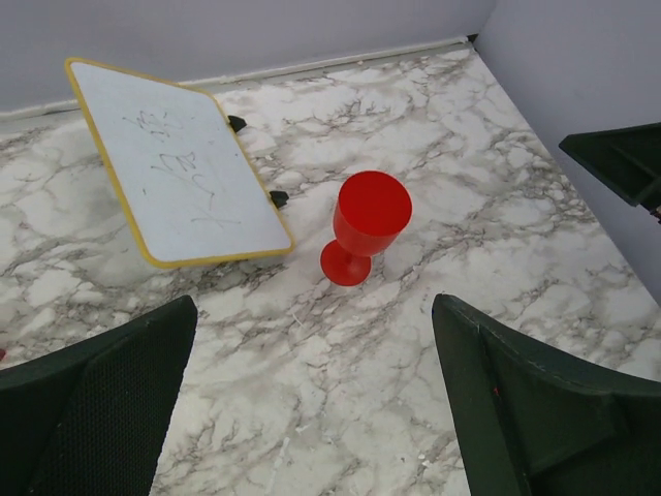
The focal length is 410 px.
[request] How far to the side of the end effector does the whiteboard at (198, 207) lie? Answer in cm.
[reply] 14.9 cm left.
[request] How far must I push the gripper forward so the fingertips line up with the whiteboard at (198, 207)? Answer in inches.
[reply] About 10.4 in.
